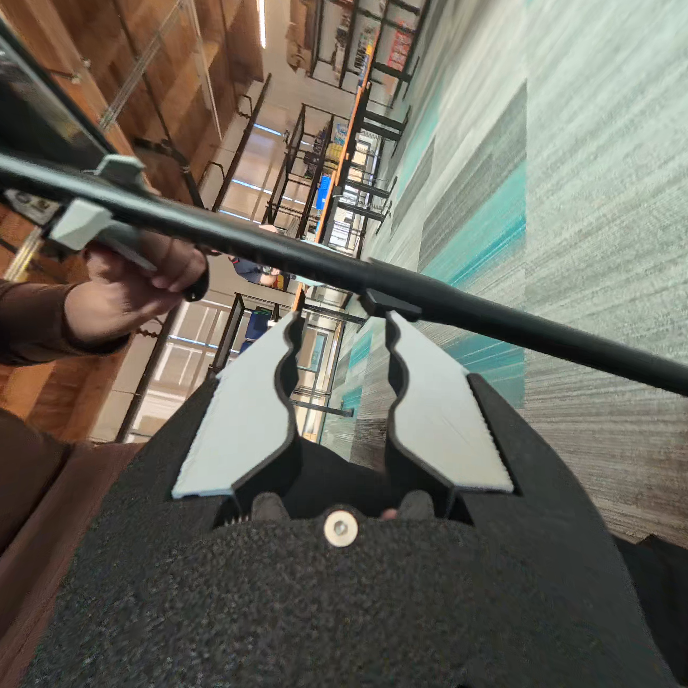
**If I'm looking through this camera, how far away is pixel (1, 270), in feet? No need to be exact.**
8

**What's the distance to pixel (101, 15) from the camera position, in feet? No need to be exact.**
10

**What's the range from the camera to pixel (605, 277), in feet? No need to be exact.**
2

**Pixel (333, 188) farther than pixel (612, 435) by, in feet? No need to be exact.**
9

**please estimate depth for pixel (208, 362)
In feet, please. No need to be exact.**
16

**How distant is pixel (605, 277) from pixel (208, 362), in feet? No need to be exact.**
17

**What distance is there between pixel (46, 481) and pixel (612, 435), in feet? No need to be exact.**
3

